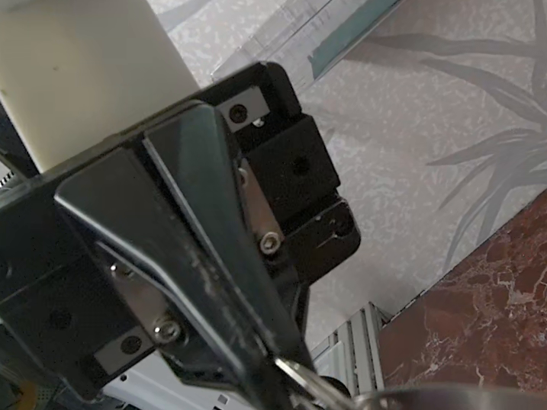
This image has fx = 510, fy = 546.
Of the surface at (122,211) and the surface at (378,142), which is a longer way from the camera?
[A] the surface at (378,142)
[B] the surface at (122,211)
A
Where along the depth axis is the surface at (391,191), counting from the camera?
[A] 76 centimetres
[B] 16 centimetres
[C] 164 centimetres
[D] 35 centimetres
A
Find the depth of the surface at (112,325).
[A] 68 centimetres
[B] 27 centimetres
[C] 43 centimetres
[D] 17 centimetres
D
Say the depth of the surface at (400,60).
[A] 68 centimetres
[B] 138 centimetres
[C] 279 centimetres
[D] 34 centimetres
A
Please determine how far apart the surface at (391,191) and the surface at (117,341) are.
[A] 34 centimetres
[B] 18 centimetres
[C] 117 centimetres
[D] 63 centimetres
D
Would you say the surface at (372,39) lies more than 33 centimetres from where the camera is?
[A] Yes
[B] No
A
Let me know the depth of the surface at (117,341).
[A] 18 centimetres
[B] 37 centimetres
A
